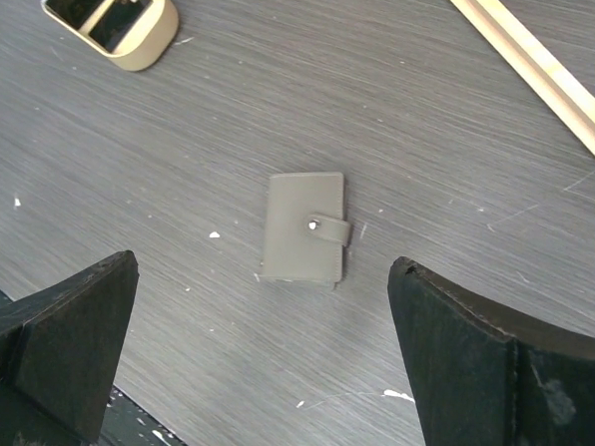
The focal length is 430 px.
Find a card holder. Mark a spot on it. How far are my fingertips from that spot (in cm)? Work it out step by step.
Where the fingertips would meet: at (260, 264), depth: about 14.9 cm
Card holder: at (307, 228), depth: about 40.4 cm
Ahead = object depth - fingertip depth = 40.4 - 14.9 = 25.5 cm
Right of the fingertips: about 3.9 cm
Down from the fingertips: about -0.2 cm
Total distance = sqrt(ahead^2 + right^2 + down^2) = sqrt(25.5^2 + 3.9^2 + (-0.2)^2) = 25.8 cm
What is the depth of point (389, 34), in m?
0.44
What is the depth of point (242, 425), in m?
0.41
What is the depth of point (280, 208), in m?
0.42
